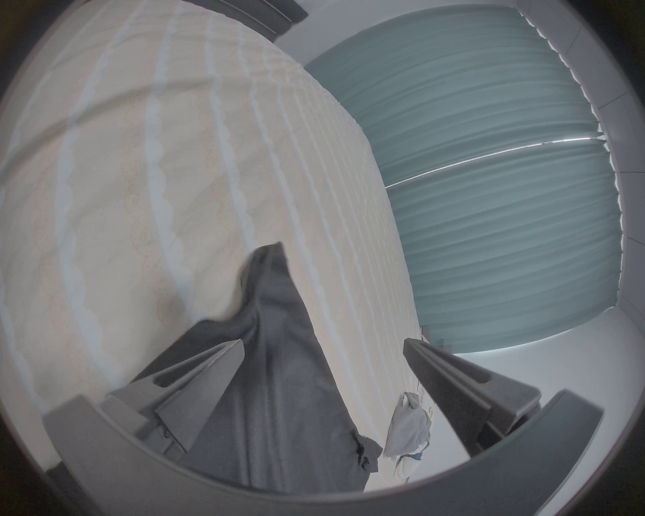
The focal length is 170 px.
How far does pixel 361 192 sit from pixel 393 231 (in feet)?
1.541

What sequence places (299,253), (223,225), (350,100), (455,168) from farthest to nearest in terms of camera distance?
(350,100), (455,168), (299,253), (223,225)

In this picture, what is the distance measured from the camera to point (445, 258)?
4.069 feet

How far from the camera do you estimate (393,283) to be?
2.132 feet

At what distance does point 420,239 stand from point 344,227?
121.6 centimetres

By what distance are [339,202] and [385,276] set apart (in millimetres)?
315

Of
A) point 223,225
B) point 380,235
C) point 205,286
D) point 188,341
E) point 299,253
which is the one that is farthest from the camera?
point 380,235

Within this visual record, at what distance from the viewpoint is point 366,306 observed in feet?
1.234

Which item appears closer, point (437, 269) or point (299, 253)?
point (299, 253)

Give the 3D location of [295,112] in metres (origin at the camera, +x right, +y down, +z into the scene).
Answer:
(-0.054, -0.306, 0.298)

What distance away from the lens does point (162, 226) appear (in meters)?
0.102

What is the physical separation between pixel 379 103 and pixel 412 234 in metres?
1.158

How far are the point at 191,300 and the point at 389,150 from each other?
62.23 inches

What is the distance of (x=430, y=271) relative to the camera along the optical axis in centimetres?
132.8

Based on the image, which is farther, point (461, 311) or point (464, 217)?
point (461, 311)

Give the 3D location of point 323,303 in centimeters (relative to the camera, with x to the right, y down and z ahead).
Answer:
(0.2, 6.6, 24.8)

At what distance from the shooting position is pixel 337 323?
26.9cm

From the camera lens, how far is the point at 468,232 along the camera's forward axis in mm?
1098

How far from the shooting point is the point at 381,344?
41.9 cm

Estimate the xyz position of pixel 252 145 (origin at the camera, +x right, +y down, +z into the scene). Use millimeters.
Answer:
(-88, -143, 189)

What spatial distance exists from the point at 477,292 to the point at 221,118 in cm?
180.2

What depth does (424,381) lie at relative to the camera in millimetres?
65
